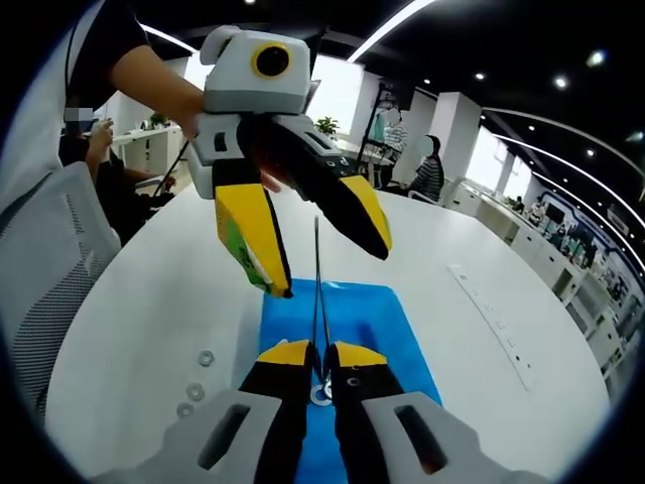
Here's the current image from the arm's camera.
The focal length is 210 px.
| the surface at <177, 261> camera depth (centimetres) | 23.0 |
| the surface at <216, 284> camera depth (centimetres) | 21.9 |
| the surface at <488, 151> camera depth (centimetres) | 372.1 |
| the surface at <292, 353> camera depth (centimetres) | 9.1 |
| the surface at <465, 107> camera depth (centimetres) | 273.2 |
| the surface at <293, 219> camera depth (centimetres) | 40.0 |
